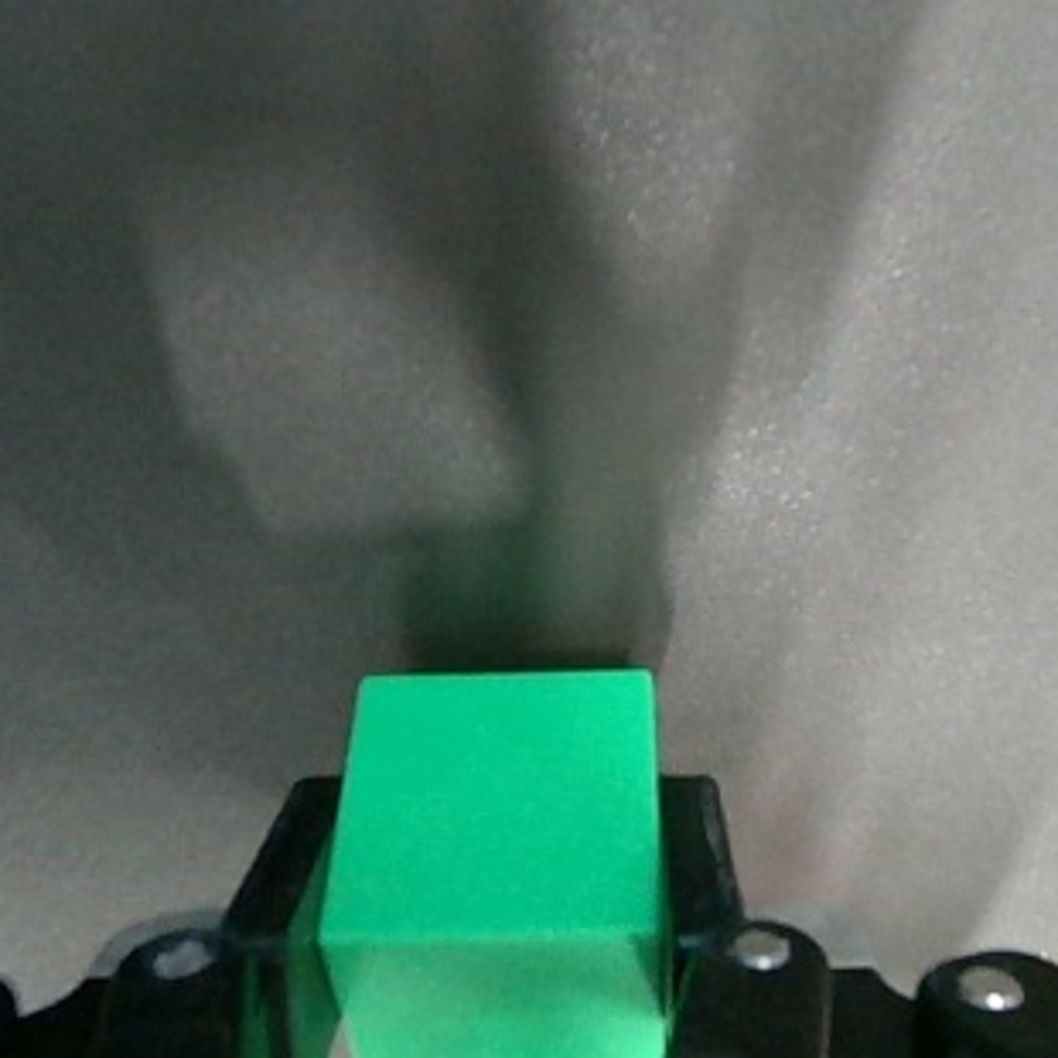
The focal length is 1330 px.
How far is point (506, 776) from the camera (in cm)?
14.5
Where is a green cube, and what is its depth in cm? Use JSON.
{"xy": [493, 909], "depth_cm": 13.2}
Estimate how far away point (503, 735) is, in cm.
15.0
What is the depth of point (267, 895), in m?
0.132
